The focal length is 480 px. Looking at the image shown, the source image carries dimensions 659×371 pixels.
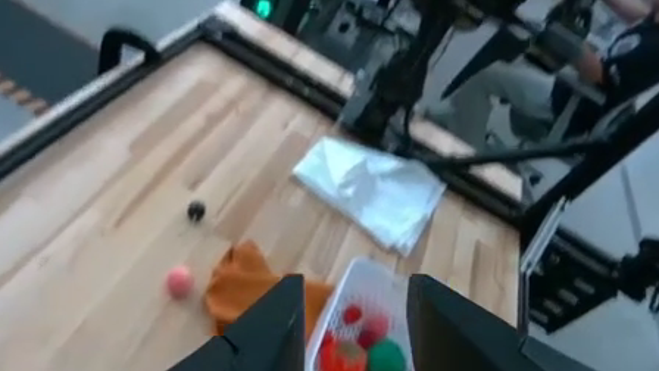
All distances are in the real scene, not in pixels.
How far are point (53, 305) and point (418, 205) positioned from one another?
0.59m

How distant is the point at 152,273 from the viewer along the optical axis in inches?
22.22

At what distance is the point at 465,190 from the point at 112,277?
26.16 inches

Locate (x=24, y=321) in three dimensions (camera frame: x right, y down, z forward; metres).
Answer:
(-0.312, 0.139, 0.468)

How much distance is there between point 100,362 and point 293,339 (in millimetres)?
479

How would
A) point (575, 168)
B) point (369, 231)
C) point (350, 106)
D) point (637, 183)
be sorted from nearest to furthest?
1. point (369, 231)
2. point (575, 168)
3. point (350, 106)
4. point (637, 183)

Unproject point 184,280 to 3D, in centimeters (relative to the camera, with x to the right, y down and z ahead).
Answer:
(-17.0, 11.2, 54.9)

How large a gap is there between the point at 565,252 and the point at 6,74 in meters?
1.97

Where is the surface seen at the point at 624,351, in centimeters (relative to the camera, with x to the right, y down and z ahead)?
(145.1, 81.6, 230.6)

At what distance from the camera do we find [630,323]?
2475 mm

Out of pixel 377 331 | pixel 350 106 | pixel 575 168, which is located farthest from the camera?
pixel 350 106

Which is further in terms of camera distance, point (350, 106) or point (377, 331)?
point (350, 106)

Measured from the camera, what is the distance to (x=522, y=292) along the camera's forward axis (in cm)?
83.5

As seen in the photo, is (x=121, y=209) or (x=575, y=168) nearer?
(x=121, y=209)

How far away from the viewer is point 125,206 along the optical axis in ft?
2.00

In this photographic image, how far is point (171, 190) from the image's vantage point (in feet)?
2.16

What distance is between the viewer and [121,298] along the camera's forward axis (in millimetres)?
528

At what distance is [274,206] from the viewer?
72.0 centimetres

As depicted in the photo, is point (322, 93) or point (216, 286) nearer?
point (216, 286)

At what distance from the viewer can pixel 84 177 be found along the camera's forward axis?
0.61 m

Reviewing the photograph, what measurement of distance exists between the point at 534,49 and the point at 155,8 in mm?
2472

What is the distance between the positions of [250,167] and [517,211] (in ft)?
1.79

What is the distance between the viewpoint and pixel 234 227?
663 millimetres
